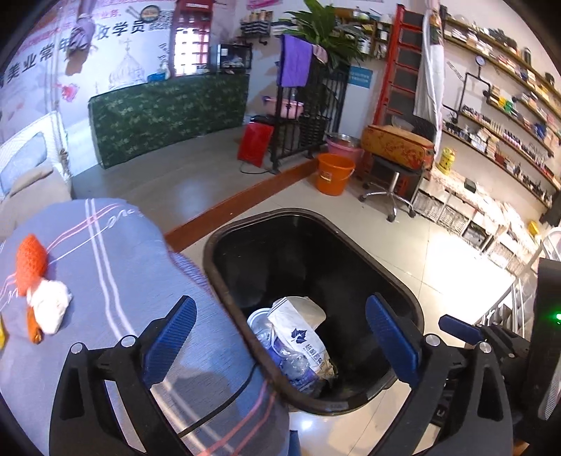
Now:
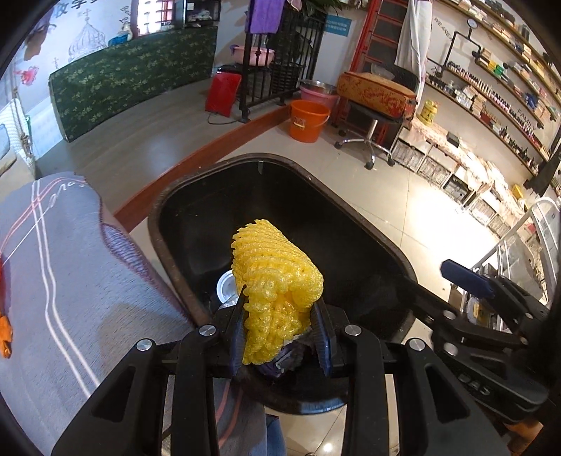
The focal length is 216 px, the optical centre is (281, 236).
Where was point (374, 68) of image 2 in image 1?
[395, 120]
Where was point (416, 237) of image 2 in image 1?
[435, 286]
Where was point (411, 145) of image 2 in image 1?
[431, 195]
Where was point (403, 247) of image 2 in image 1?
[420, 296]
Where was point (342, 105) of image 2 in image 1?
[366, 158]
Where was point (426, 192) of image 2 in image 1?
[445, 241]
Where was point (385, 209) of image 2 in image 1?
[405, 260]
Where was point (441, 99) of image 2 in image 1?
[458, 146]
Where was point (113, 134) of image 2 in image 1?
[149, 169]
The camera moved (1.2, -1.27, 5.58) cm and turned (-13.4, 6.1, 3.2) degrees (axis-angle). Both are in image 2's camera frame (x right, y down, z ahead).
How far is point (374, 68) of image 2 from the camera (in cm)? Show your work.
Match in image 1: (395, 120)
Lens distortion: too large to triangulate
Estimated depth ~ 109.2 cm
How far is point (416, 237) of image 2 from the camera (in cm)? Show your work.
Match in image 1: (435, 286)
Lens distortion: too large to triangulate
Estimated depth ~ 107.8 cm
